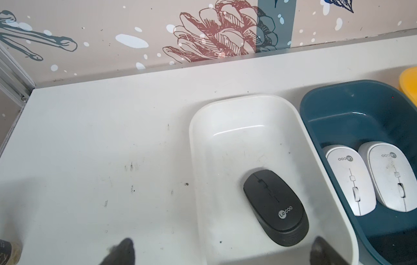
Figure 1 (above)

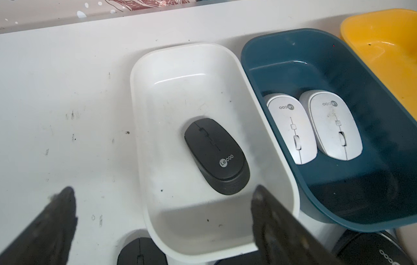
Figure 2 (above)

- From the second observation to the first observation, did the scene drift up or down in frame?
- Down.
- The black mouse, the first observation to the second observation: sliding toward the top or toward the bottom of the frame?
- Toward the top.
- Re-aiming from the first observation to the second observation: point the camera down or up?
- Down.
